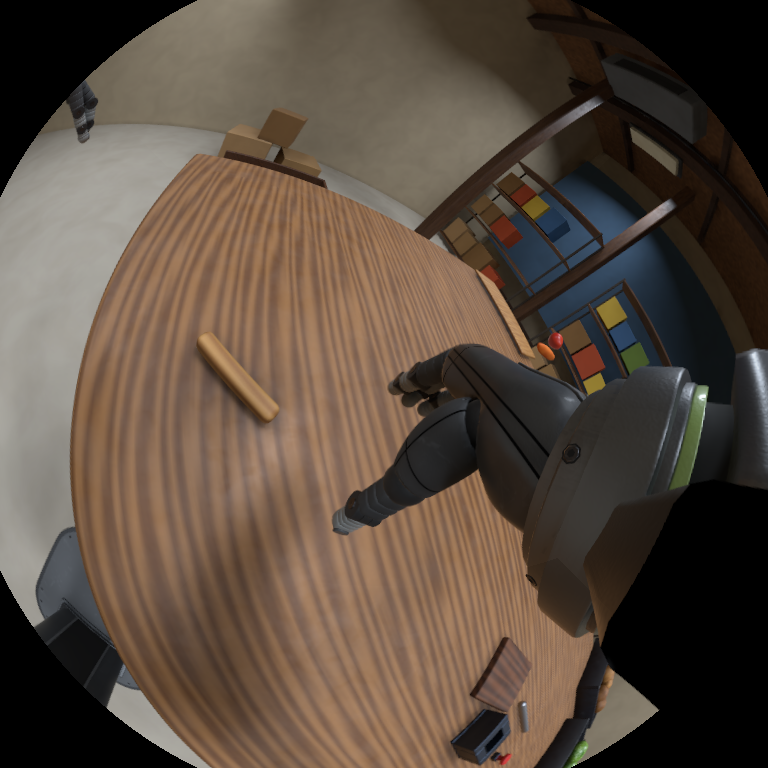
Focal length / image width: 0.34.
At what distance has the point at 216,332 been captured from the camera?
0.27 meters

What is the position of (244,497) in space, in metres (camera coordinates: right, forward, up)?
(-0.141, 0.216, -0.114)

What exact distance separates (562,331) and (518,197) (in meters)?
2.30

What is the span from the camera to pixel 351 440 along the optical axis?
32.9cm

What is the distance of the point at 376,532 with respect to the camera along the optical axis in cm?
28.7

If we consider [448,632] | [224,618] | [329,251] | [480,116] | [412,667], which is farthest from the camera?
[480,116]

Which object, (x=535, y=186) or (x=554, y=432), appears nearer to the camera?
(x=554, y=432)

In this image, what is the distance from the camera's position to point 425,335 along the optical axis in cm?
56.2

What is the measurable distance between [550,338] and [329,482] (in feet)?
4.96

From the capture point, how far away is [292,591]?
0.19 meters

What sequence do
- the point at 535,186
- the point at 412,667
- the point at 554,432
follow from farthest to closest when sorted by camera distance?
the point at 535,186
the point at 412,667
the point at 554,432

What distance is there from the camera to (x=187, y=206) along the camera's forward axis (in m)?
0.30

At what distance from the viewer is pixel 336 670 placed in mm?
158

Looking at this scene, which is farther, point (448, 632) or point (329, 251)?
point (329, 251)

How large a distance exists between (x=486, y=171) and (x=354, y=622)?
3.78 metres

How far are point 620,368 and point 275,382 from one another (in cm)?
379.8

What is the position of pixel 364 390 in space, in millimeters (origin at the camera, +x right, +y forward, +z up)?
(-29, 381, -10)

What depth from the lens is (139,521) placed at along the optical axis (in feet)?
0.44

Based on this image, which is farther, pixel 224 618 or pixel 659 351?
pixel 659 351

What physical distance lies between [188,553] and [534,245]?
19.014 feet

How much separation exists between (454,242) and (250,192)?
4.50m

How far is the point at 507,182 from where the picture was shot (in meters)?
3.06

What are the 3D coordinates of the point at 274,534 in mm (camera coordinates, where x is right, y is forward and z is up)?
(-112, 216, -154)
